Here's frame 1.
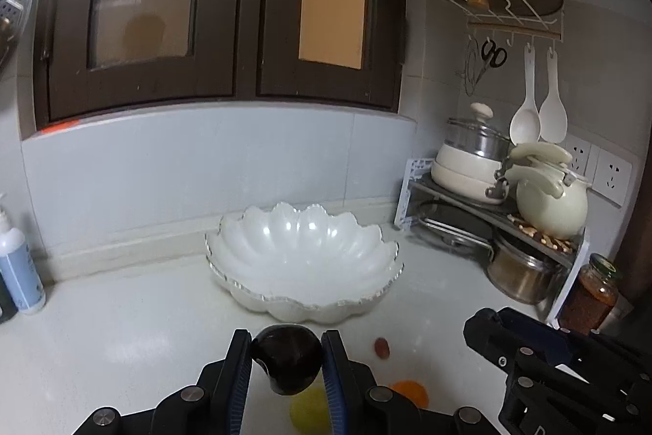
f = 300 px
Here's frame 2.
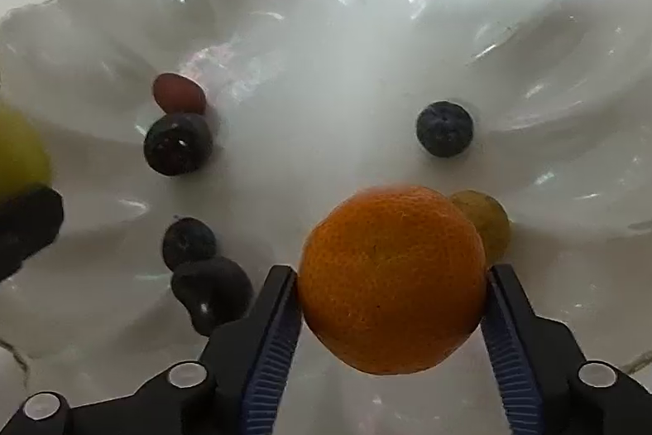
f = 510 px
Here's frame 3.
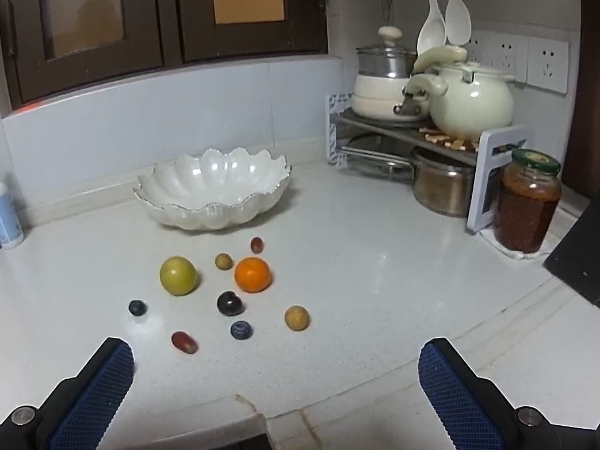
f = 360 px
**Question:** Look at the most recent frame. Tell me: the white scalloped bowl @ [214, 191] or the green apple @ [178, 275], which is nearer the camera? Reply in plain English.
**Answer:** Checking the white scalloped bowl @ [214, 191] against the green apple @ [178, 275], the one with less depth is the green apple.

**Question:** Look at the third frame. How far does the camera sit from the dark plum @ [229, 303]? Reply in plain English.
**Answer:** Looking through the camera, the dark plum @ [229, 303] is about 398mm away.

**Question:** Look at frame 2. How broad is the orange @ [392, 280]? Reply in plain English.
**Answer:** To fit around the orange @ [392, 280], the fingers should spread 40mm.

